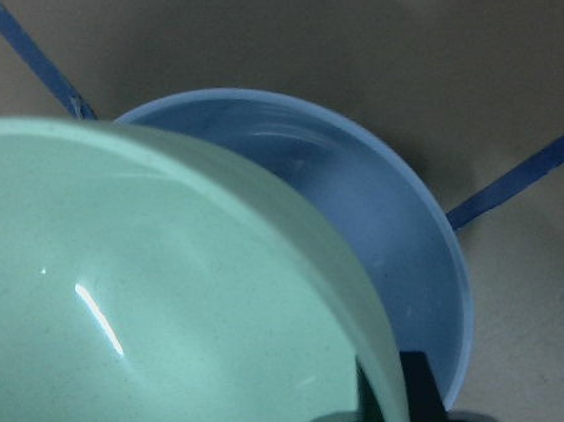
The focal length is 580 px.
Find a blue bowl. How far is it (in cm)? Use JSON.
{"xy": [341, 168], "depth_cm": 23.2}
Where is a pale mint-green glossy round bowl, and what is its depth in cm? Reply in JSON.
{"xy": [152, 308], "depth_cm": 18.2}
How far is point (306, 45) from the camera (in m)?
0.236
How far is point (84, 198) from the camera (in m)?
0.166
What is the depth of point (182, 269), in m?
0.178
